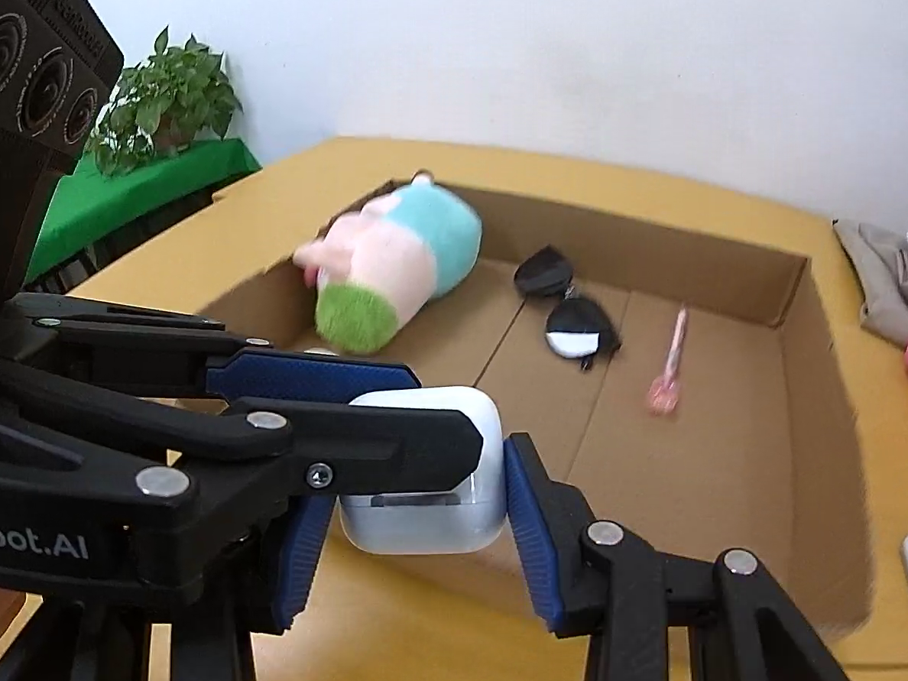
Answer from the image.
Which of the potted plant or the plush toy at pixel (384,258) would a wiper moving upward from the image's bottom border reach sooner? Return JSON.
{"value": "the plush toy"}

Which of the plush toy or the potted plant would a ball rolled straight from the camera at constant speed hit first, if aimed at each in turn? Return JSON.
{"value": "the plush toy"}

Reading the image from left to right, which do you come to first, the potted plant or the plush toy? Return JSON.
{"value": "the potted plant"}

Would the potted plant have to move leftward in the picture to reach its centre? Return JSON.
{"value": "no"}

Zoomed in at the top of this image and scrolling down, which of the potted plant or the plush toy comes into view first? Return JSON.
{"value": "the potted plant"}

